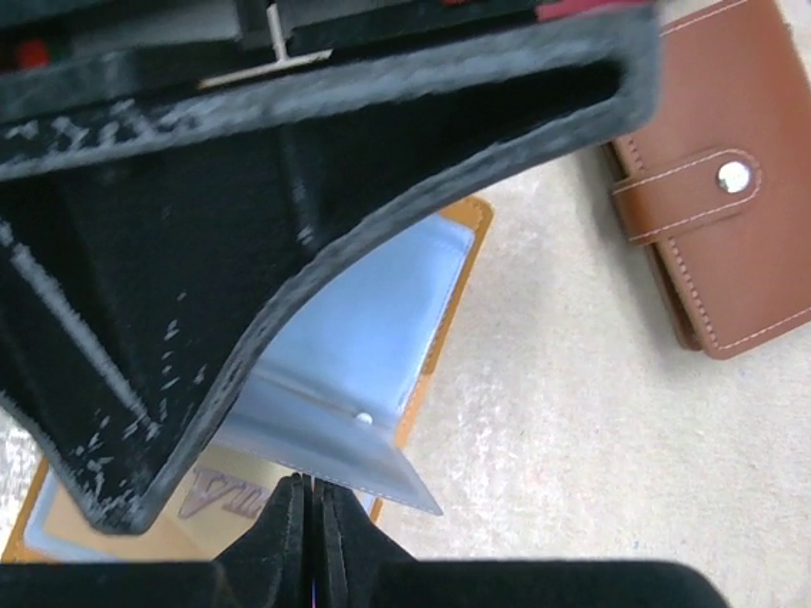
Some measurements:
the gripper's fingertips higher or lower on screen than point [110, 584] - higher
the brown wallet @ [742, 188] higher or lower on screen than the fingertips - higher
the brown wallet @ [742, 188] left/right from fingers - 0.133 m right
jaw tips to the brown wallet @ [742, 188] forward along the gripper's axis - 0.089 m
